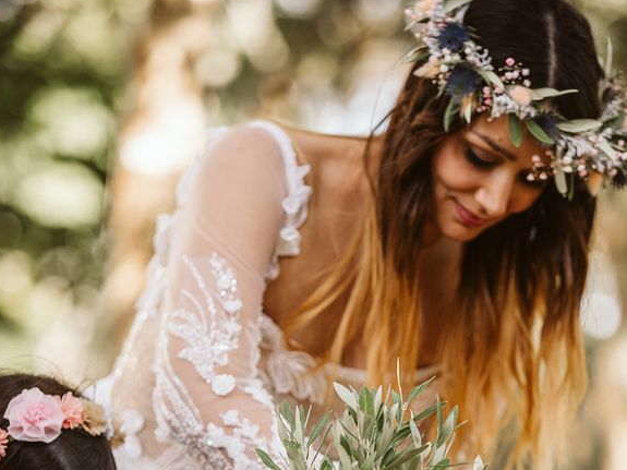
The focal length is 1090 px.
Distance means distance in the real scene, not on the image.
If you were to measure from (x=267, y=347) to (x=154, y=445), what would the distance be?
1.09ft

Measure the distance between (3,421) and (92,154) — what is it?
673cm

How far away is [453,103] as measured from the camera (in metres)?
2.34

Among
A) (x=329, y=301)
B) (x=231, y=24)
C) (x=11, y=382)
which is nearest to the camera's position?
(x=11, y=382)

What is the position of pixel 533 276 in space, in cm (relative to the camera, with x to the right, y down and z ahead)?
(55, 10, 271)

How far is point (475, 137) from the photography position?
2339mm

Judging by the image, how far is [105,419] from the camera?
2173 millimetres

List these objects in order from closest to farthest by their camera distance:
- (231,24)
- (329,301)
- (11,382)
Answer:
(11,382), (329,301), (231,24)

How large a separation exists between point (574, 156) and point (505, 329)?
0.50 meters

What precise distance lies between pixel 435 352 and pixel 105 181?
626 cm

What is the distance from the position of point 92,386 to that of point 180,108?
2.62 m

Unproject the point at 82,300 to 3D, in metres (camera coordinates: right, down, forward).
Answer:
(-1.79, 0.51, 8.46)

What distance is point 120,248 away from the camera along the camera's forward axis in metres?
4.77

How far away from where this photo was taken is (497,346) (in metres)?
2.67

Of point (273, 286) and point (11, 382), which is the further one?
point (273, 286)

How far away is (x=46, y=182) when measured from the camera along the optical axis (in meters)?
8.58

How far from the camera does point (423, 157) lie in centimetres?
243

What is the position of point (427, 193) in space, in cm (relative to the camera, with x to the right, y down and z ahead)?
(26, -9, 247)

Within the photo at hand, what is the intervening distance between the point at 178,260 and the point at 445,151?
632 mm

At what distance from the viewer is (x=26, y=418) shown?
1927 millimetres

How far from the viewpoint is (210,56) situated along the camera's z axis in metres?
5.71

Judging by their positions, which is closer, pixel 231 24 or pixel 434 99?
pixel 434 99
